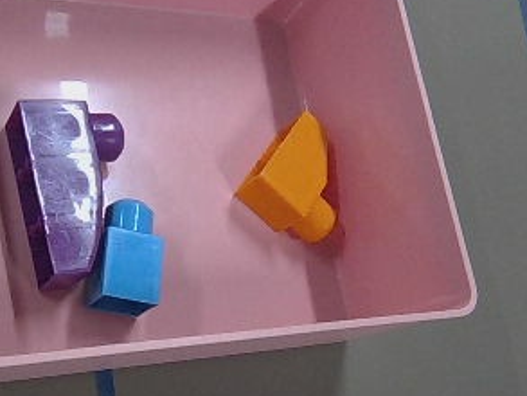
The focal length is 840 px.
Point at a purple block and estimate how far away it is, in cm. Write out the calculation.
Pixel: (62, 141)
Edges: (57, 99), (92, 265)
Size in pixels = √((92 - 57)² + (265 - 99)²) = 170 px
Real size ≈ 9.0 cm
Depth = focal length × real size / size in pixels = 840 × 9.0 / 170 = 44.5 cm
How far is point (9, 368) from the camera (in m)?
0.33
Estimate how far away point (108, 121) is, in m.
0.46
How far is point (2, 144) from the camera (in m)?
0.45
